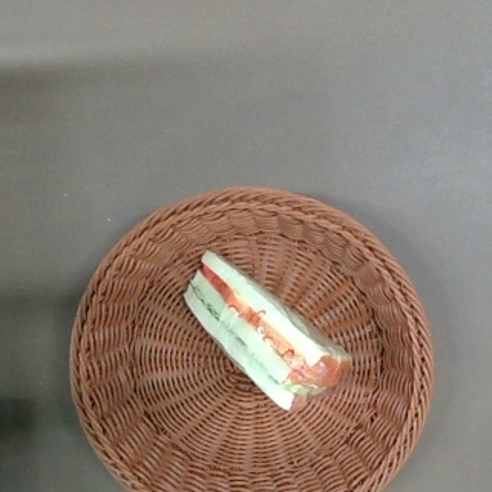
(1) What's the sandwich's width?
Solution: 55 millimeters
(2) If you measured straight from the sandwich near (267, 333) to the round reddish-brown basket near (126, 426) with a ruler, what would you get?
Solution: 180 millimeters
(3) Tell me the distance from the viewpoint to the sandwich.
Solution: 421 millimeters
